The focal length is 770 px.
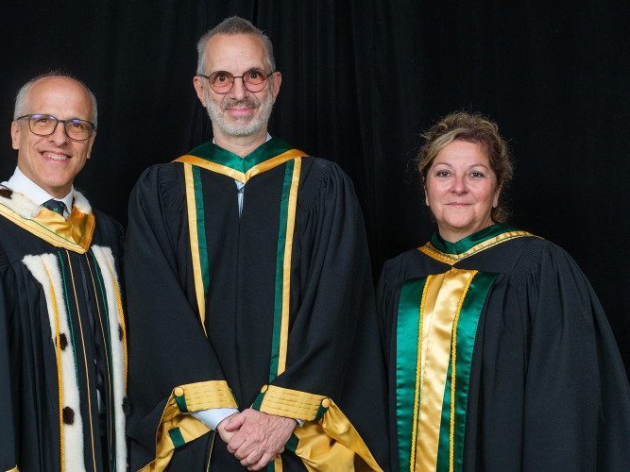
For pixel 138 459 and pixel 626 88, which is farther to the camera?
pixel 626 88

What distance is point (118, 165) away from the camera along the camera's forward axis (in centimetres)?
338

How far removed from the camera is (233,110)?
2.45 meters

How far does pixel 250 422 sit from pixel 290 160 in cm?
83

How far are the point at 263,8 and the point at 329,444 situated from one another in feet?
6.44

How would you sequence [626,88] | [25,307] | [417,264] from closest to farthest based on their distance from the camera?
[25,307] < [417,264] < [626,88]

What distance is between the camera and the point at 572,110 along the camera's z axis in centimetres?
342

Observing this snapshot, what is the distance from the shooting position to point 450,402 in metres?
2.44

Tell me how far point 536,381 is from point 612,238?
1.32 m

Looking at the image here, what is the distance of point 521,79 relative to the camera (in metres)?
3.43

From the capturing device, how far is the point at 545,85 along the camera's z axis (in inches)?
135

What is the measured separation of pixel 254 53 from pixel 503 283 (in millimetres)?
1072

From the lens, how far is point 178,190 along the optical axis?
2402 millimetres

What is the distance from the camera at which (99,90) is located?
3.34 meters

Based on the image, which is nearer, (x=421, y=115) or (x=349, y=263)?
(x=349, y=263)

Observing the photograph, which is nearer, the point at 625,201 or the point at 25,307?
the point at 25,307

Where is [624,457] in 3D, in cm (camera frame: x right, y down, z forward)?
(93, 67, 240)

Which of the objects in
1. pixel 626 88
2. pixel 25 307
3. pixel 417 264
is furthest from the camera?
pixel 626 88

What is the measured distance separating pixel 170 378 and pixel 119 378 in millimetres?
205

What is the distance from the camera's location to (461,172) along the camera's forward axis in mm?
2591

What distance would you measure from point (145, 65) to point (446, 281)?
5.55ft

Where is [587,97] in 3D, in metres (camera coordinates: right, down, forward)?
(1.17, -0.59, 3.42)

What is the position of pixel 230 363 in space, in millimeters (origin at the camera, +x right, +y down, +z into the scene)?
(-250, 381, 2288)
